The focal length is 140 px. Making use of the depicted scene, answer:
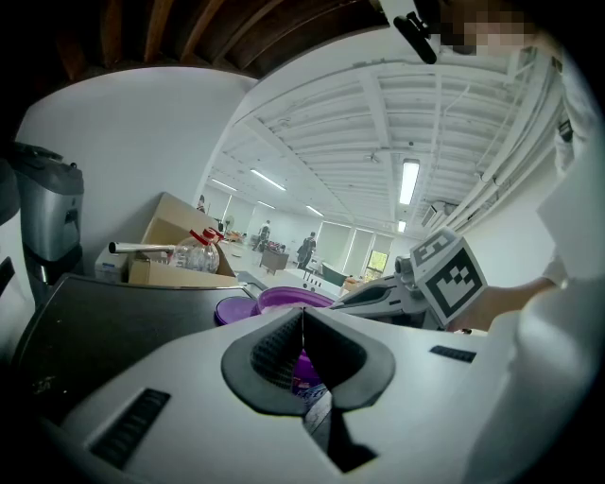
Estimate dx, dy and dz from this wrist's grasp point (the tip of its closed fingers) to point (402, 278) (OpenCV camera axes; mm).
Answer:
(114, -6, 38)

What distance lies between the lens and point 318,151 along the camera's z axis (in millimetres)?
2256

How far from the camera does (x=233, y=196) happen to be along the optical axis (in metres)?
4.580

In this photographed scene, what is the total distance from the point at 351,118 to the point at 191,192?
6.148 feet

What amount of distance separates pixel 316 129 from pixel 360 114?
0.694 m

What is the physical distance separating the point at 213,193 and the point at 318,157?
3.957 meters

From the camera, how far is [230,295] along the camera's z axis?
0.439m

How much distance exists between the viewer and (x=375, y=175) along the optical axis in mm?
2296

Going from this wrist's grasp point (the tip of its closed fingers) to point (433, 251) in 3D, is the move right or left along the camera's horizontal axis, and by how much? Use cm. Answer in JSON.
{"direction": "right", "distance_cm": 12.7}

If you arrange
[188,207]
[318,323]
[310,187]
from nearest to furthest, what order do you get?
[318,323], [188,207], [310,187]

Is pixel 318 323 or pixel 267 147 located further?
pixel 267 147

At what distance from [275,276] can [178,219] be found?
3364mm

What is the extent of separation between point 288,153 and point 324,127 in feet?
3.164

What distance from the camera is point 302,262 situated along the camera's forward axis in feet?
14.709

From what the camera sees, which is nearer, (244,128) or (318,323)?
(318,323)

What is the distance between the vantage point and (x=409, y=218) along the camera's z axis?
127.92 inches

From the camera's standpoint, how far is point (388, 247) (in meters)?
4.068

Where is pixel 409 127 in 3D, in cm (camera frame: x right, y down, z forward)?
(117.4, -120.5, 107.5)

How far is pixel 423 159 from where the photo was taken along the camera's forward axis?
1377 mm

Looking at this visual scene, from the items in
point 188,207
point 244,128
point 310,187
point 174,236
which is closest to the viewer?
point 174,236

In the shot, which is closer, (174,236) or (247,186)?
(174,236)

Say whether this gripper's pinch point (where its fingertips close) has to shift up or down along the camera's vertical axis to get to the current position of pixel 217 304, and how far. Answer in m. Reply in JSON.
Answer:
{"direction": "down", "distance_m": 0.133}

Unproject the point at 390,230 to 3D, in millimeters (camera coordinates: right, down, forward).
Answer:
(2875, -283, 4112)

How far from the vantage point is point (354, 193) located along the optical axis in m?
3.312

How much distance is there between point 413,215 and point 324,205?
8.253ft

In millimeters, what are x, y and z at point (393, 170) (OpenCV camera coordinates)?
(1350, -993, 1745)

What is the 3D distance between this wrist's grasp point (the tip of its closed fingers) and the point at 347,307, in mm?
94
